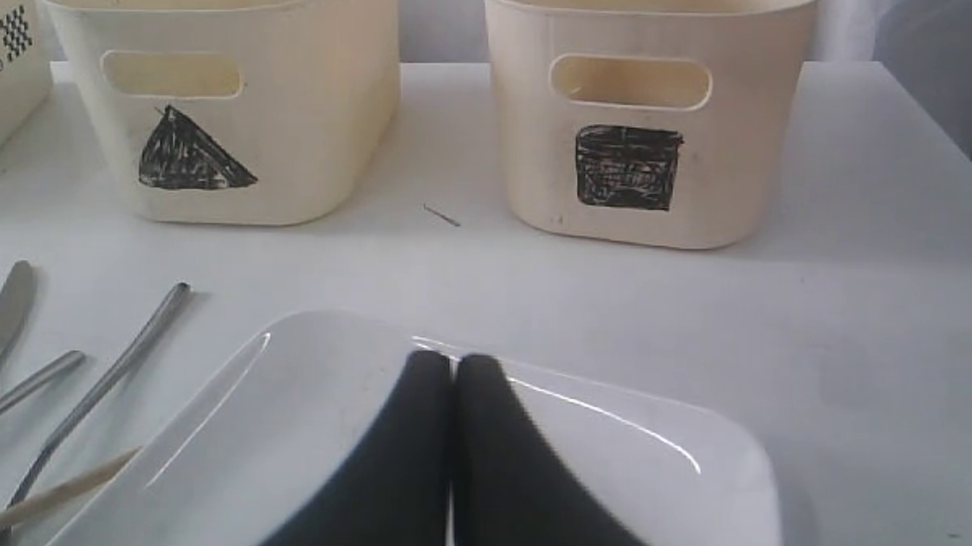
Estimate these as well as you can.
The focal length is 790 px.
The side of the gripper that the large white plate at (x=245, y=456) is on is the left.
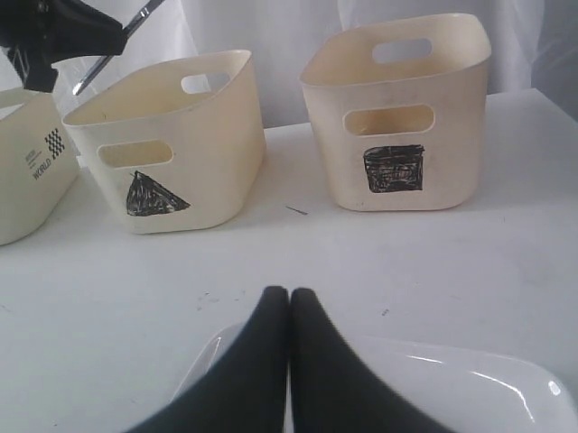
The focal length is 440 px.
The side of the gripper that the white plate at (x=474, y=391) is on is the right.
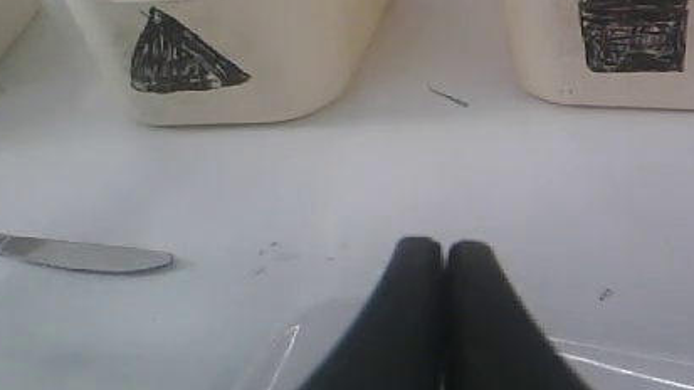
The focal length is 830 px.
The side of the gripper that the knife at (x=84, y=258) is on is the left.
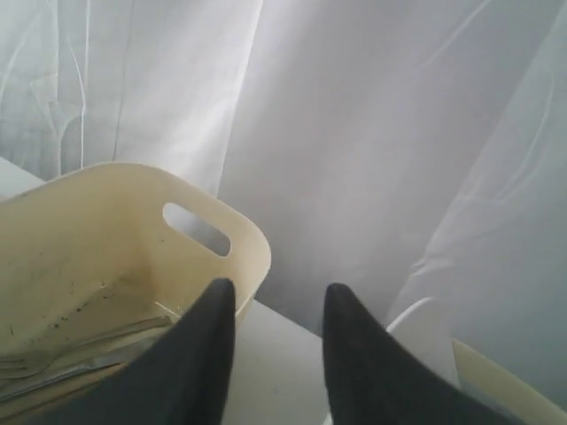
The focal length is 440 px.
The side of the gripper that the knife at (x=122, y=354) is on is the left.
